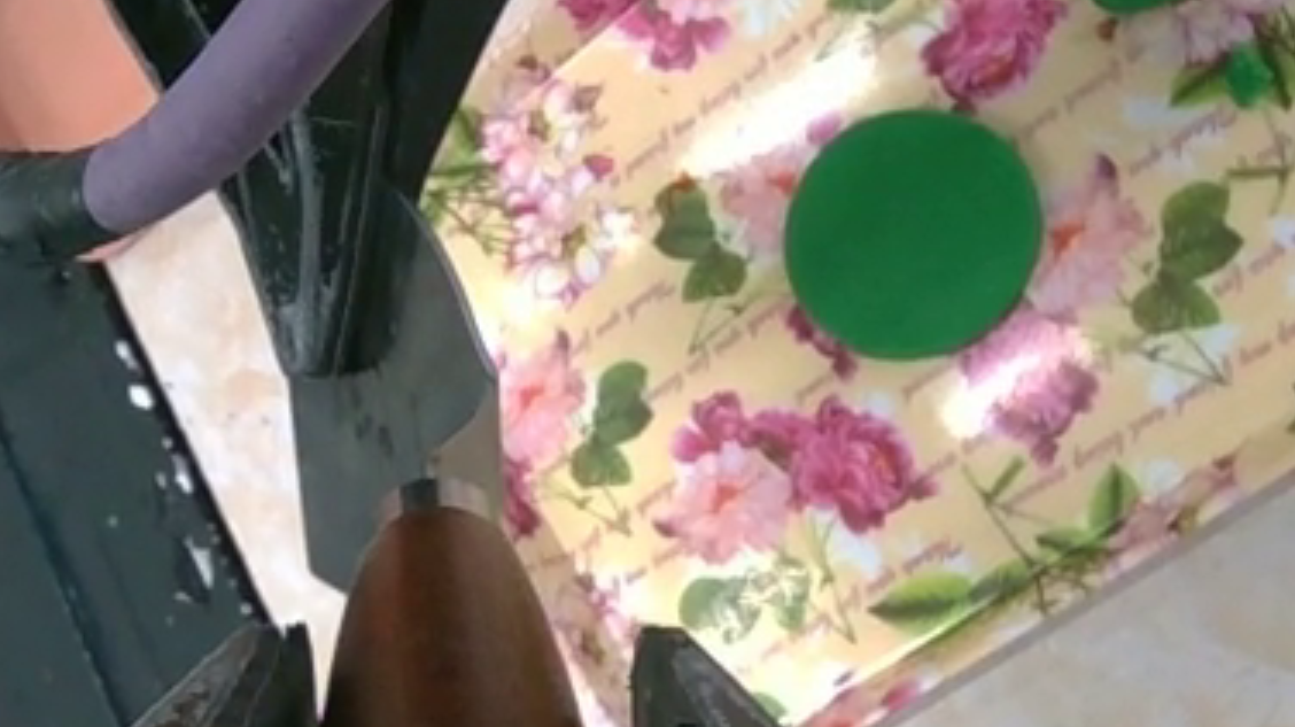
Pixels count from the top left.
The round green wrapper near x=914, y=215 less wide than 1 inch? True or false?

False

